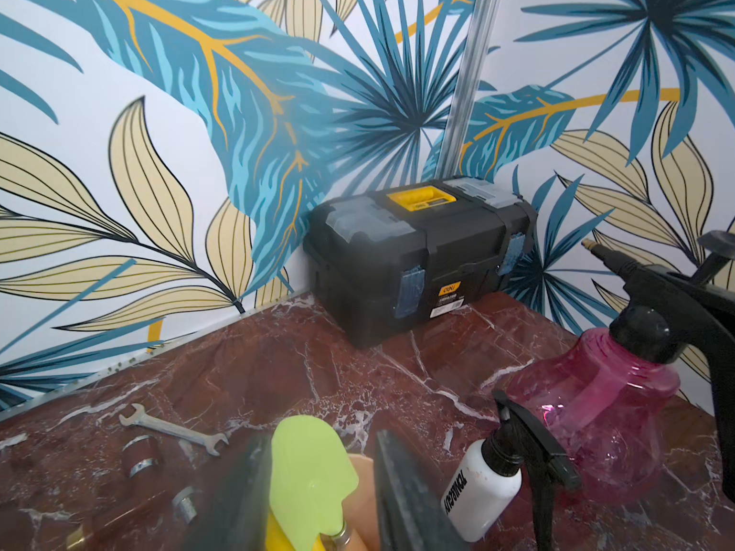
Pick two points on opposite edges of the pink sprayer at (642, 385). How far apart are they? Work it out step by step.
Physical span ≈ 23.0 cm
Edge pixels: (642, 266), (642, 492)
Span in the image = 492 − 266 = 226 px
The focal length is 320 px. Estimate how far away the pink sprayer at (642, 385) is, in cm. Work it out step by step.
Depth = focal length × physical span / span in the image = 320 × 23.0 / 226 = 32.6 cm
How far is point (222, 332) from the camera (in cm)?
55.1
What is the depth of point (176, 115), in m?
0.413
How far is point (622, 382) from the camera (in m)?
0.306
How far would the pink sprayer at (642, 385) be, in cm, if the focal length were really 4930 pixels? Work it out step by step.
Depth = focal length × physical span / span in the image = 4930 × 23.0 / 226 = 501.7 cm
